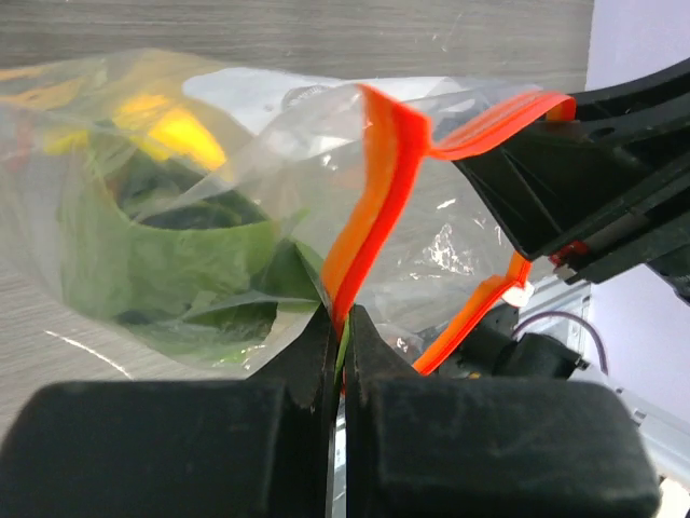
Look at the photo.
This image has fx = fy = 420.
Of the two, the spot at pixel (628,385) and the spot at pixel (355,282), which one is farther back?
The spot at pixel (628,385)
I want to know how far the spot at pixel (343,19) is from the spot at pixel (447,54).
133 millimetres
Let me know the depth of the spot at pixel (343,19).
375 millimetres
